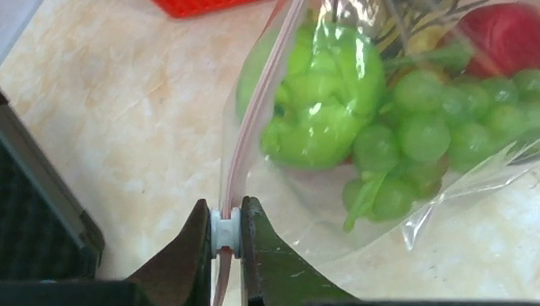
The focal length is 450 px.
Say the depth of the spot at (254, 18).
About 48.1 cm.
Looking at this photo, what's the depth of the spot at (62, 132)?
About 50.6 cm.
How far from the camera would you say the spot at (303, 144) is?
About 18.6 cm.
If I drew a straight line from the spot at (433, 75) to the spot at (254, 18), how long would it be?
About 31.9 cm.
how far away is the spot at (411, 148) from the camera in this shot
About 18.6 cm.
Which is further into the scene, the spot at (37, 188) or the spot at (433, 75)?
The spot at (37, 188).
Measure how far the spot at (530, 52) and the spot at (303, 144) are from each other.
About 12.1 cm.
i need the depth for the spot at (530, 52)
About 22.0 cm.
